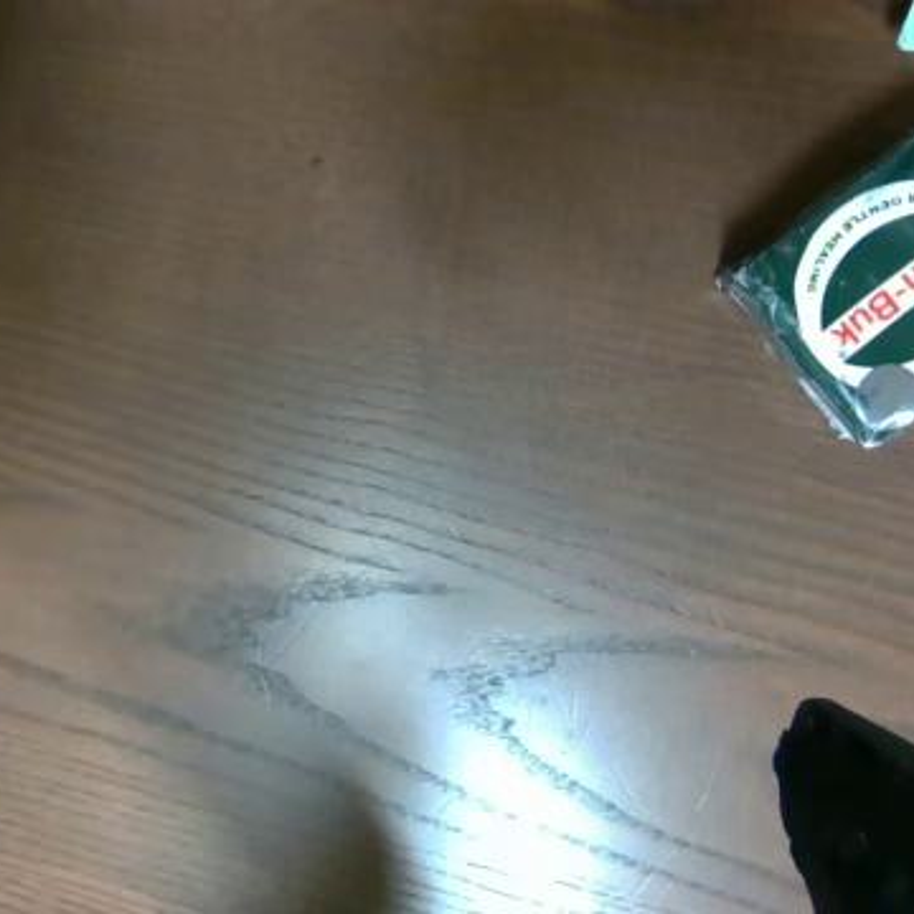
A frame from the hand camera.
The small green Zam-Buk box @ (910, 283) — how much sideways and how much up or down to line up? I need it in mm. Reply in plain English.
Roughly 142 millimetres right and 19 millimetres up.
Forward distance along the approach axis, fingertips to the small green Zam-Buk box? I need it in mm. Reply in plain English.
Roughly 143 millimetres ahead of the tips.
